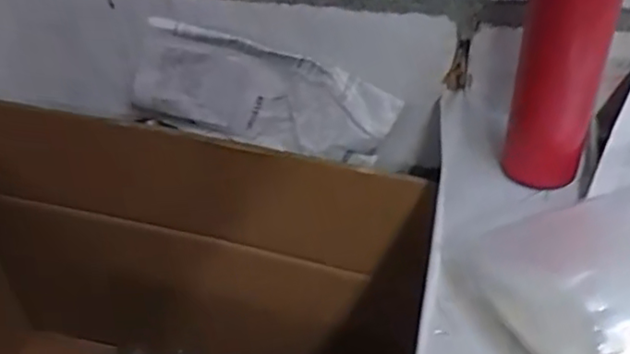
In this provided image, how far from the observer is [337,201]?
0.65 metres

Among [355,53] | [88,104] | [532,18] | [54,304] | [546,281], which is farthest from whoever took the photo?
[54,304]

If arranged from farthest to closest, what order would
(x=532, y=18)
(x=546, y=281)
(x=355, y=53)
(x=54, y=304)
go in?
(x=54, y=304), (x=355, y=53), (x=532, y=18), (x=546, y=281)

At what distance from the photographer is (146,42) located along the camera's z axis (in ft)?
2.10

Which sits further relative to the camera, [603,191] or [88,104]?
[88,104]

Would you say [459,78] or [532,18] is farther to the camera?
[459,78]

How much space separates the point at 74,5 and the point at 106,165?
179 millimetres

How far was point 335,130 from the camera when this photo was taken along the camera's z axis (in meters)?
0.69

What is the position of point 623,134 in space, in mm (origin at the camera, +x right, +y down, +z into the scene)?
(268, -37, 564)

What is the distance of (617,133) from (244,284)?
44.8 centimetres

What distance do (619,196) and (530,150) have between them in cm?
8.1

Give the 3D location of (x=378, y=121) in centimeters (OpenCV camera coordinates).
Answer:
(6.8, -6.0, 69.0)

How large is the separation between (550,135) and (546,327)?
0.641ft

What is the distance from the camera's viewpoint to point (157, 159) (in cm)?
69.0

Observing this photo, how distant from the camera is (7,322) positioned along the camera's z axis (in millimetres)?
912

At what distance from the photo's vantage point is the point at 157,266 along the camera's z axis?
811 millimetres

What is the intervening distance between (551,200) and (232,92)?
1.105ft

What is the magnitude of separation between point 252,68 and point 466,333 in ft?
1.16

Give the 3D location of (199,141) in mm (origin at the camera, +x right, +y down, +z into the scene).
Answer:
(-118, -36, 644)

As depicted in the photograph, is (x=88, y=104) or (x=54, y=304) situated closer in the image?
(x=88, y=104)

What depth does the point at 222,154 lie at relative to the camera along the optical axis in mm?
645

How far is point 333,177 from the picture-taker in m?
0.62

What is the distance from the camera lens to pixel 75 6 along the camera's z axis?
2.227ft
